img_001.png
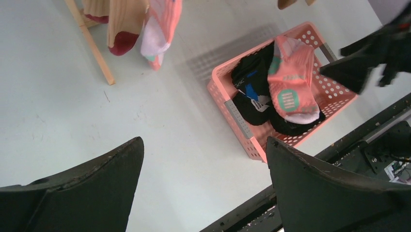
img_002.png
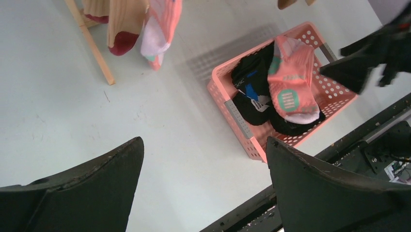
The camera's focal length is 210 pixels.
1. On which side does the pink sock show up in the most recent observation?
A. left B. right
B
